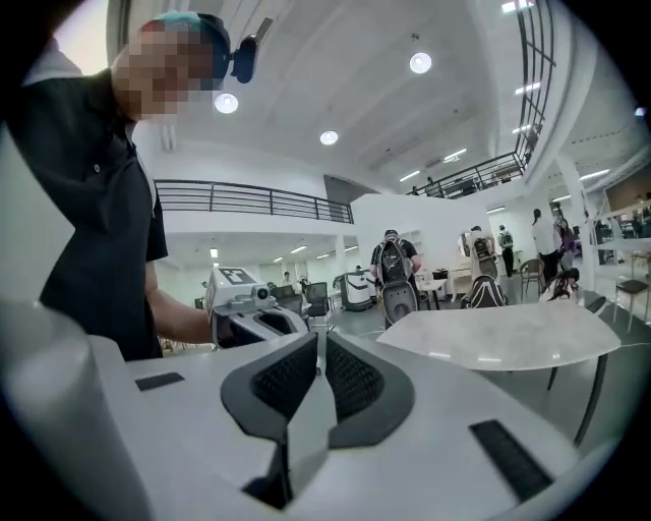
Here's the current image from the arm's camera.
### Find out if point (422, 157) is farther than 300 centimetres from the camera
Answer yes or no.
yes

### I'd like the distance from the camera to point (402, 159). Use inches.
Around 244.6 inches.

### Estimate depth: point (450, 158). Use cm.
It's roughly 553.5 centimetres from the lens.

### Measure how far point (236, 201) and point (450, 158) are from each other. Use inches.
It's about 368.3 inches.

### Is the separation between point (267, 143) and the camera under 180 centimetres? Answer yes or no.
no

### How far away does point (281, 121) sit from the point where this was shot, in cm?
Somewhere near 381.2 centimetres.

